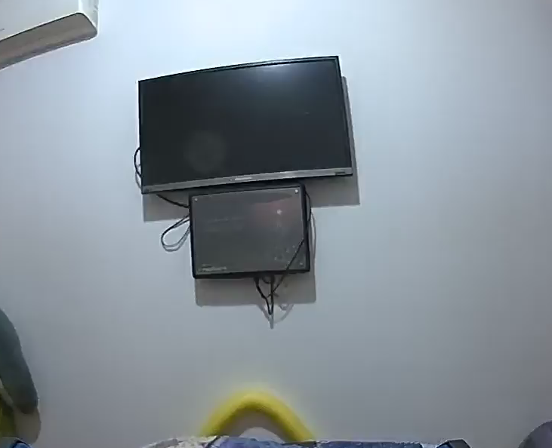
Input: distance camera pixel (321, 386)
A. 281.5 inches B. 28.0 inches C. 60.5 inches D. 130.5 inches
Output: C. 60.5 inches
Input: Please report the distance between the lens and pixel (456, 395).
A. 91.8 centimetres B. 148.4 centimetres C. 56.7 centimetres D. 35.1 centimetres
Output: B. 148.4 centimetres
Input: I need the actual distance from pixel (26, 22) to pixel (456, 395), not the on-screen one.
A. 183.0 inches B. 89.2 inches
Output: B. 89.2 inches
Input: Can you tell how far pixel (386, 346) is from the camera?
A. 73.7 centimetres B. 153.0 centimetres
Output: B. 153.0 centimetres
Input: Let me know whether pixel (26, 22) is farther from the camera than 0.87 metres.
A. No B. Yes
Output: B. Yes
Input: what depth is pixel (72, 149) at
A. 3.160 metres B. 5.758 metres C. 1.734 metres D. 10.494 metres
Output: C. 1.734 metres
